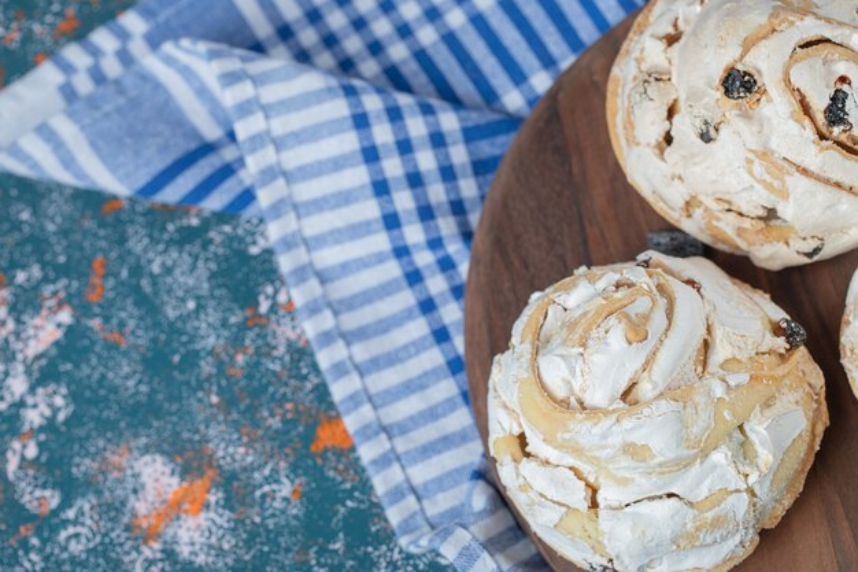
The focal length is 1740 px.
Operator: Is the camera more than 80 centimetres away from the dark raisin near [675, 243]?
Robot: no
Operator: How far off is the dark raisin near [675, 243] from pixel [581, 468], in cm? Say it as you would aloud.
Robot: seven centimetres
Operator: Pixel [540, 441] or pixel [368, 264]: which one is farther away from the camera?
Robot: pixel [368, 264]
